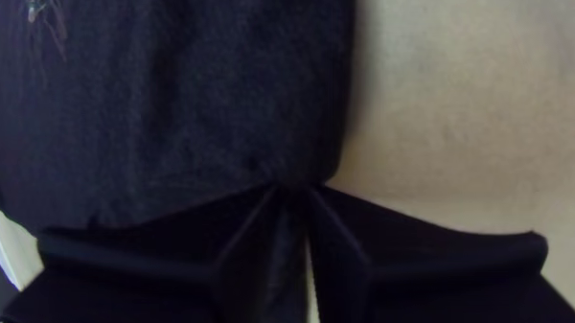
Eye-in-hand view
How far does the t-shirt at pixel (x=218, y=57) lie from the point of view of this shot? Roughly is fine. 0.12 m
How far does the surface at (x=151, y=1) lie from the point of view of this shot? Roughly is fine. 0.12 m
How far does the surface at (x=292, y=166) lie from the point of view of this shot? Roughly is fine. 0.11 m
